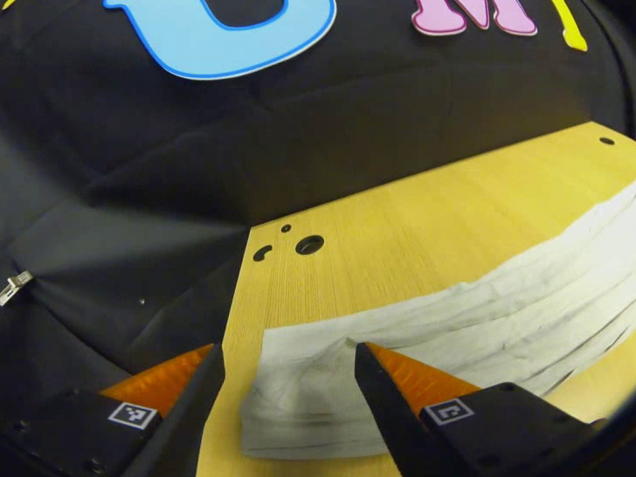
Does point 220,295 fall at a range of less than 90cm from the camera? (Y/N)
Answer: Y
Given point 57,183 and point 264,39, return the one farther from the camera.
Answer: point 57,183
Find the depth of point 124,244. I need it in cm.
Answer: 49.9cm
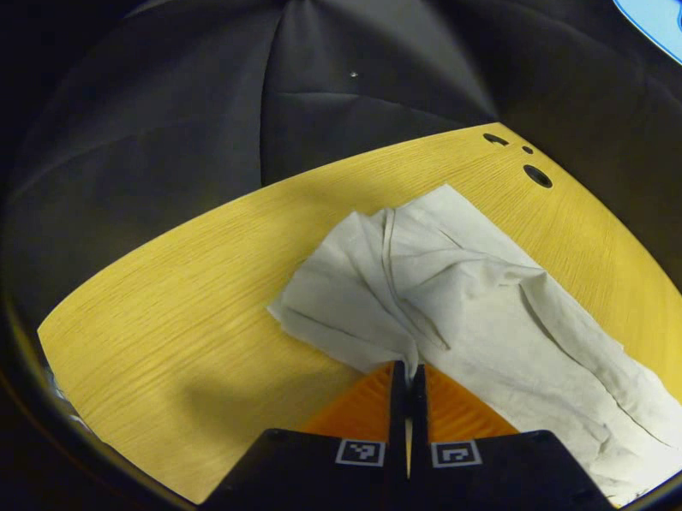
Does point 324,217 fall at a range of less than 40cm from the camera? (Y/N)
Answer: Y
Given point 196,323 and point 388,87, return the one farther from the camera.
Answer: point 388,87
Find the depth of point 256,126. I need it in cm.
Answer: 44.9cm
